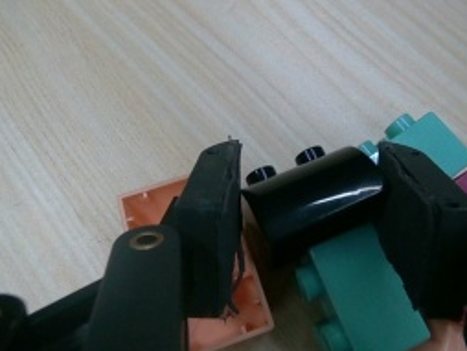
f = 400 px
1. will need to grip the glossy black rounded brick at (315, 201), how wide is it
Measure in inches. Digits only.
0.6
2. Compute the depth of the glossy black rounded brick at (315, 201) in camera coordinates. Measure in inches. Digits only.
3.2
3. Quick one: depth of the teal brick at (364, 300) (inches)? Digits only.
3.8
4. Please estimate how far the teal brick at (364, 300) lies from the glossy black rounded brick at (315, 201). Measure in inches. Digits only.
1.3
